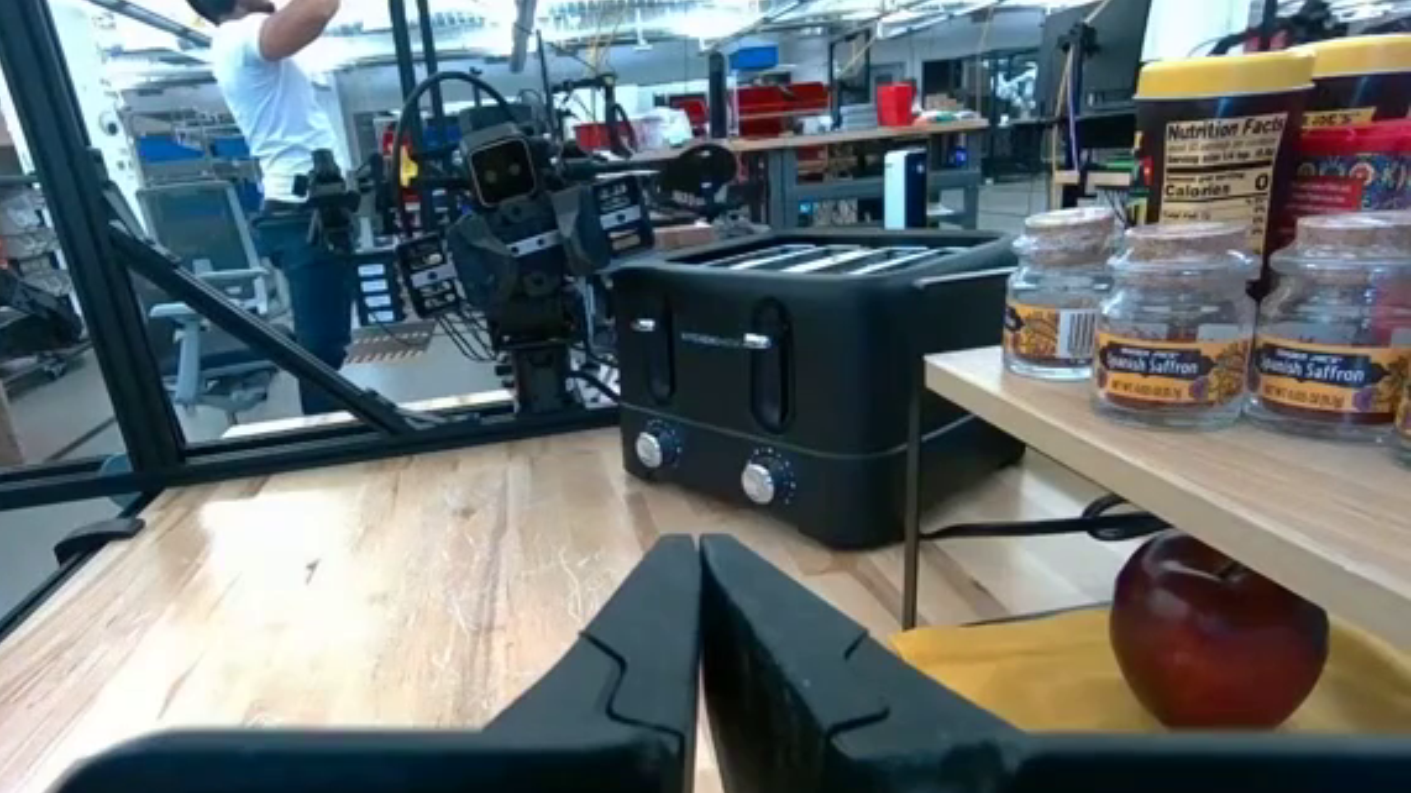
| the tan-lidded jar near (1177, 314) depth estimate | 239 mm |
| the tan-lidded jar near (1177, 314) size along longest axis | 60 mm |
